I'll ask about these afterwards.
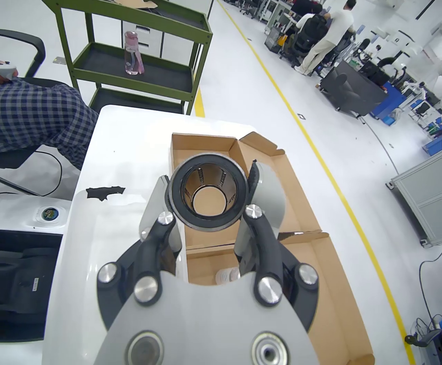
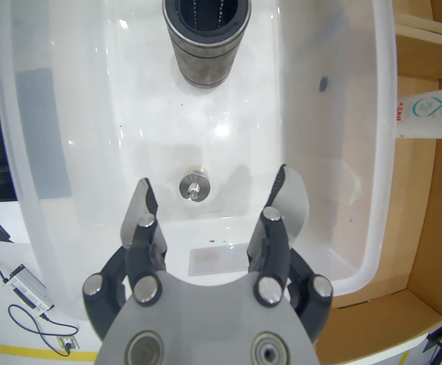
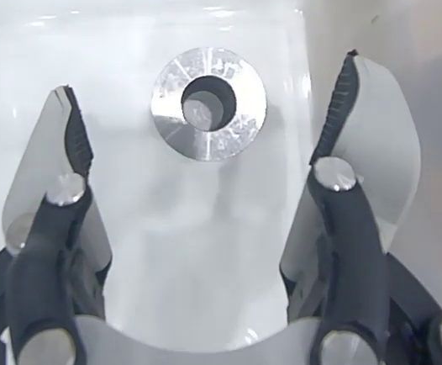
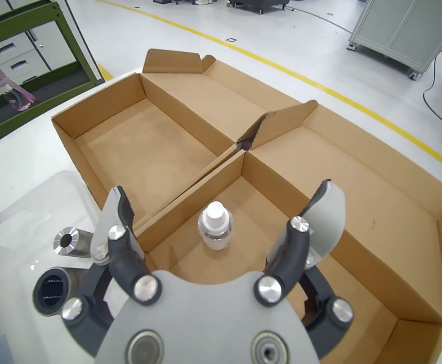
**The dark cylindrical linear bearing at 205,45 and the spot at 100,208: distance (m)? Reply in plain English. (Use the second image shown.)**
It comes to 0.181 m.

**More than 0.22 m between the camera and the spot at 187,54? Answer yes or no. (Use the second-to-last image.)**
no

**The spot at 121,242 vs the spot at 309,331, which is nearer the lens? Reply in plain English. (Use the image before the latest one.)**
That would be the spot at 309,331.

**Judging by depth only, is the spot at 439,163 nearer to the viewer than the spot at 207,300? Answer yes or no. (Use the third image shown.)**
yes

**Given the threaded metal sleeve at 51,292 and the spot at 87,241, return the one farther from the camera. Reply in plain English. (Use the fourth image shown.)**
The more distant is the spot at 87,241.

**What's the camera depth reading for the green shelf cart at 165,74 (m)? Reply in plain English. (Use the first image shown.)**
Roughly 1.039 m from the viewpoint.

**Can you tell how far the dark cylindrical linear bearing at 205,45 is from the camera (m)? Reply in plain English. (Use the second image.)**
Roughly 0.091 m.

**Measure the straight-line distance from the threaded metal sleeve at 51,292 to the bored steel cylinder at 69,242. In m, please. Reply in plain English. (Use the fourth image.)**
It comes to 0.062 m.

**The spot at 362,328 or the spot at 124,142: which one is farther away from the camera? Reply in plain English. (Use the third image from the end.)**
The spot at 362,328 is farther.

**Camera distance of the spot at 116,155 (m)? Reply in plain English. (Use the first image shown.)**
Maybe 0.464 m.

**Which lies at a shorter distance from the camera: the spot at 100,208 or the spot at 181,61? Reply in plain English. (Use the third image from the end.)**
The spot at 181,61 is nearer.

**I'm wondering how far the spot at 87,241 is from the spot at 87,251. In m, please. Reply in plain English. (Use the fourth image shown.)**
About 0.016 m, straight-line.

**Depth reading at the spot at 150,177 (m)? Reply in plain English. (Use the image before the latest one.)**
The camera is 0.183 m from the spot at 150,177.

